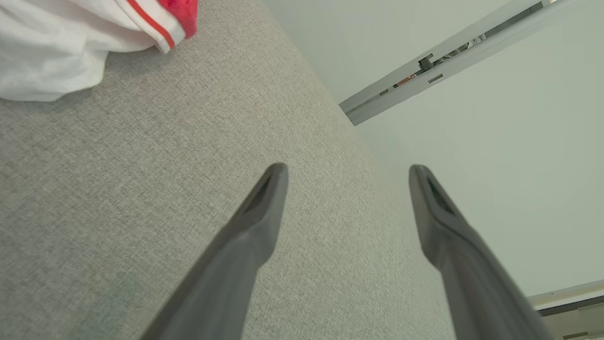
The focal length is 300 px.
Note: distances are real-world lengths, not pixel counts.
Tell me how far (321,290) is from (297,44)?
0.607 meters

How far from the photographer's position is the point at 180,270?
17.1 centimetres

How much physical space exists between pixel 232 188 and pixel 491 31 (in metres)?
0.660

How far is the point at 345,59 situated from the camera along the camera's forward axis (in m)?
0.698

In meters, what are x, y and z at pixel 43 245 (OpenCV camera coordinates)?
(-0.108, 0.031, 0.135)

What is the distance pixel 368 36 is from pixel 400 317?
1.872 ft

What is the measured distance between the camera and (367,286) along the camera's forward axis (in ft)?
0.946

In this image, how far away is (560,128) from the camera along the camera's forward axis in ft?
2.171

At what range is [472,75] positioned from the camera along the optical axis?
0.644 meters

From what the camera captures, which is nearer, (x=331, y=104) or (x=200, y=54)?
(x=200, y=54)

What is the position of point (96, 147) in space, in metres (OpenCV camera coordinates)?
(-0.104, -0.012, 0.163)

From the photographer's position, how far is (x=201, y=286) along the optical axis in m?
0.065

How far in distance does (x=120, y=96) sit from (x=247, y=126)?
0.092 m

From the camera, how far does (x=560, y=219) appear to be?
2.682 feet

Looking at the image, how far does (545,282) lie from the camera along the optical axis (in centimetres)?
99.3

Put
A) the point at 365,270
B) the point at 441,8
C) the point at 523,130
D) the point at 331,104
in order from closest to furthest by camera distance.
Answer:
the point at 365,270 → the point at 331,104 → the point at 441,8 → the point at 523,130

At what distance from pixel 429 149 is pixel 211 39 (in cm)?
67.3

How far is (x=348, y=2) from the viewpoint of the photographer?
0.623m

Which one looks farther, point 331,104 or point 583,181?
point 583,181

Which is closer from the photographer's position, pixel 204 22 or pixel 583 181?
pixel 204 22

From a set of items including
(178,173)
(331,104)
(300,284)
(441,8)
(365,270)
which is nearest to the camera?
(178,173)

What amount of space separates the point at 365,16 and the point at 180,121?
0.565 m

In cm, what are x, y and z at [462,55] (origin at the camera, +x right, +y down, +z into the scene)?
(35.5, -25.4, 62.7)
